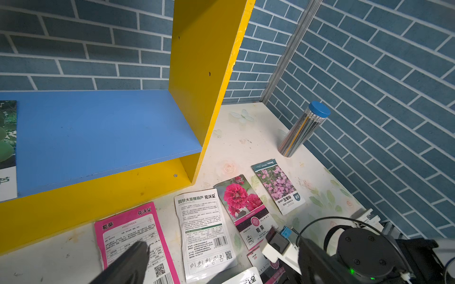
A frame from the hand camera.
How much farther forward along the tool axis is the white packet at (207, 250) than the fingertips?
Close to 15.5 centimeters.

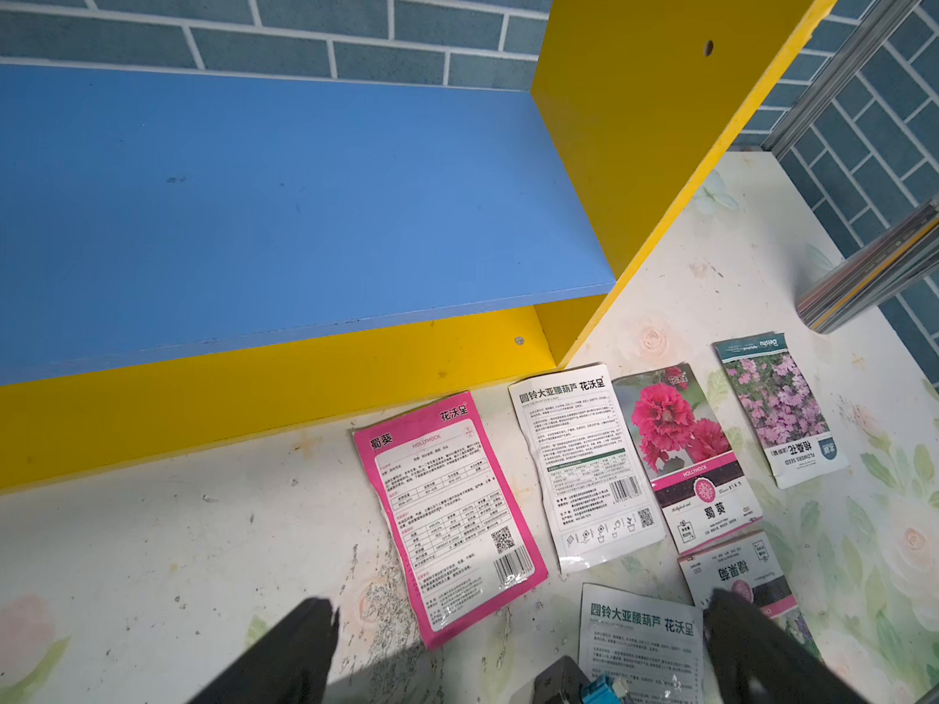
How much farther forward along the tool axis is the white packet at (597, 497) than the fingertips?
Close to 22.3 centimeters.

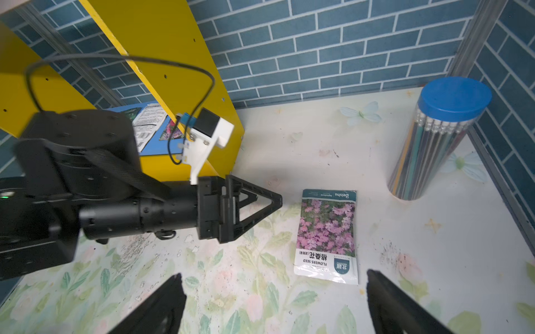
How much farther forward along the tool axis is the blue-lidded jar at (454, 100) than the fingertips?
Close to 18.7 centimeters.

